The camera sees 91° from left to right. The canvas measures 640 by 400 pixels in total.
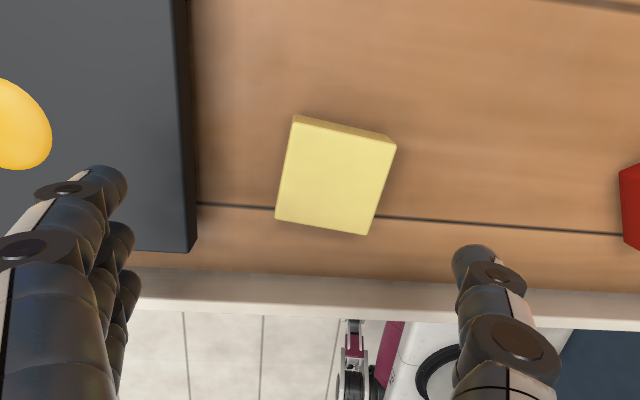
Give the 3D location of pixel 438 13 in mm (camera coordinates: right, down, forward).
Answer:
(60, -94, 159)

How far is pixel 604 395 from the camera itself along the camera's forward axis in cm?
130.8

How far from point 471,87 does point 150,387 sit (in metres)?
1.825

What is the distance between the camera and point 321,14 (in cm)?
15.6

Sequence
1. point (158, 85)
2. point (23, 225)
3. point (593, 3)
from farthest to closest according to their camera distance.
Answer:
point (593, 3) > point (158, 85) > point (23, 225)

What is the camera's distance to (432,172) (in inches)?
7.64

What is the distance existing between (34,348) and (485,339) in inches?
3.69

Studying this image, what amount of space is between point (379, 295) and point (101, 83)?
19.1 cm

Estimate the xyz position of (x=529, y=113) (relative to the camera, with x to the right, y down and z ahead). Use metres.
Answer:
(0.121, -0.050, 0.182)

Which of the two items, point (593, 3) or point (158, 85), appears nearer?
point (158, 85)

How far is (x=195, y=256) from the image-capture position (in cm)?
20.9

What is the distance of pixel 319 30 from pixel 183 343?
1.526 metres

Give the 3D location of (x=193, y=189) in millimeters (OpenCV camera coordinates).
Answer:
(-70, -6, 176)

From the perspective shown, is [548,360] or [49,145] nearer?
[548,360]

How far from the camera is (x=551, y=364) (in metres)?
0.078

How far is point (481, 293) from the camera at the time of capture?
0.105 metres

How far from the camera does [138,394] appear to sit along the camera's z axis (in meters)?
1.488

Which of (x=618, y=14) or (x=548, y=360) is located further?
(x=618, y=14)

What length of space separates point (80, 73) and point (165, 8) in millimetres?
48

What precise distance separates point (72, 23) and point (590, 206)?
0.994ft

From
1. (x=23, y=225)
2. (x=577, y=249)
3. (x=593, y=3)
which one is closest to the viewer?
(x=23, y=225)

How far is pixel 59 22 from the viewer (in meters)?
0.129

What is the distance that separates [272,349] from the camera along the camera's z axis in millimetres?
1416
